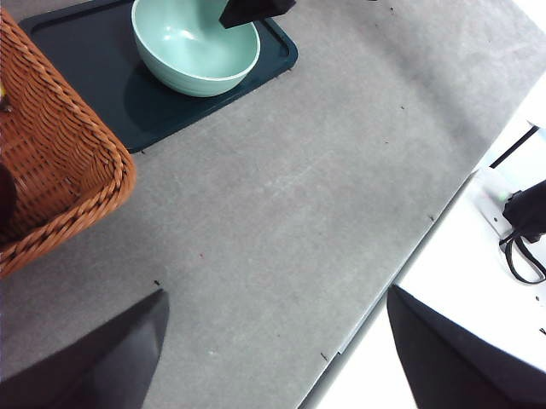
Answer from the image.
How far ahead, along the approach direction, is the basket at x=72, y=170 from the gripper fingers? -> 19.5 cm.
Ignoring left-right and up-down, how far ahead of the fingers along the gripper's axis is the dark tray at x=86, y=38? -> 31.2 cm.
Along the tool's pointing axis, how far past the tip is the teal bowl at x=200, y=59? -> 34.9 cm.
distance left right from fingers to the teal bowl at x=200, y=59? -> Left: 8.8 cm.
What planar move lines the claw up with the dark tray at x=86, y=38, no forward motion? -> Left: 19.1 cm; up: 9.1 cm.
Tell me whether the basket at x=72, y=170 is left or right of the end effector. -> Left.
To center the gripper's aim on the teal bowl at x=200, y=59, which vertical direction in the camera picture? -> Up.
